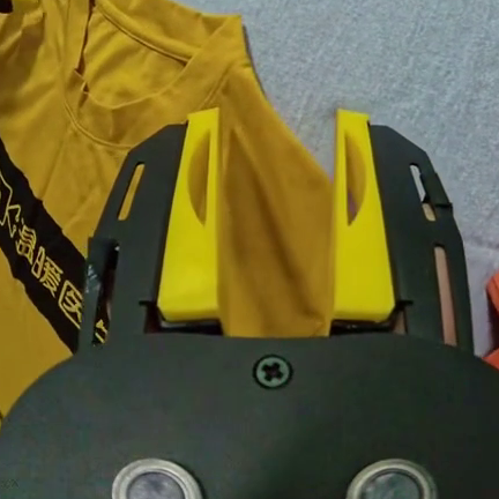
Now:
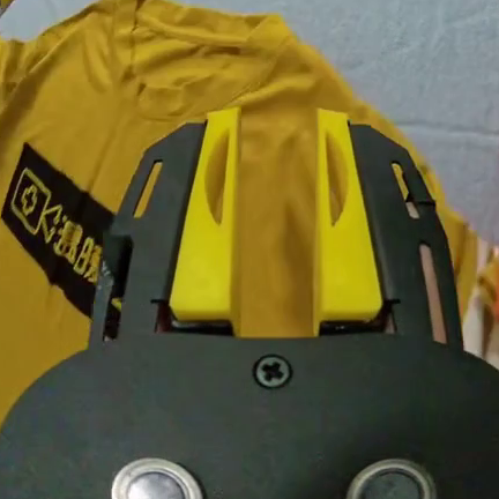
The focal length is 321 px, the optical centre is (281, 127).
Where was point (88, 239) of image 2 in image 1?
[41, 248]
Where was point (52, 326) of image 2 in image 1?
[18, 312]
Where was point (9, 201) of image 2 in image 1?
out of view
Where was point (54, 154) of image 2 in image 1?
[14, 149]
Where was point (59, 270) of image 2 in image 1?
[20, 268]
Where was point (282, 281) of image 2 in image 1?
hidden
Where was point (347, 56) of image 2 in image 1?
[323, 98]
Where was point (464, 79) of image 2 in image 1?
[476, 163]
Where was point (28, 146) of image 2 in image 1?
out of view
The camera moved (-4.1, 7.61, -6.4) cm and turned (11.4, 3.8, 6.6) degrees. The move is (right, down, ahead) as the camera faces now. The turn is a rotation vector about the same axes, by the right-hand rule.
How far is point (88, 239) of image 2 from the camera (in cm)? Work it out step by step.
In image 1: (41, 248)
Lens distortion: too large to triangulate
Depth ≈ 26.0 cm
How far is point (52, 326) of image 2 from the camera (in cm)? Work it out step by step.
In image 1: (18, 312)
Lens distortion: too large to triangulate
Depth ≈ 24.9 cm
